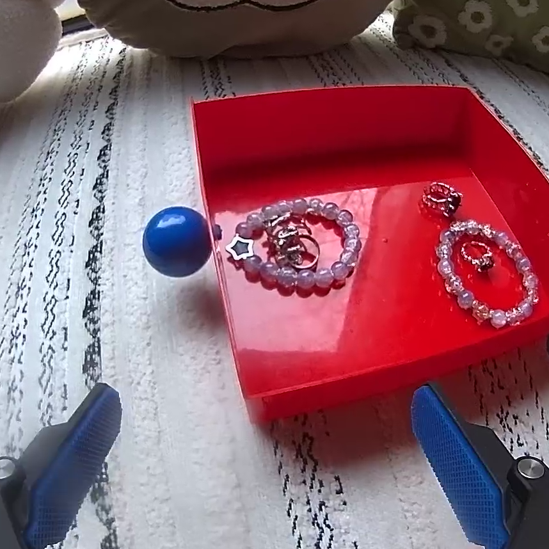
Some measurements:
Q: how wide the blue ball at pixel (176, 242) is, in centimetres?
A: Roughly 3.2 cm.
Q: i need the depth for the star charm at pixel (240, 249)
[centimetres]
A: Roughly 21.8 cm.
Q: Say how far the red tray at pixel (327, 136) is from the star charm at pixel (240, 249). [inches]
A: Roughly 4.0 in.
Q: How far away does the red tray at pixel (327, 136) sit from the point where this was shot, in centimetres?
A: Roughly 24.8 cm.
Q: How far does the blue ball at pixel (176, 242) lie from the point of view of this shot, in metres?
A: Roughly 0.175 m.
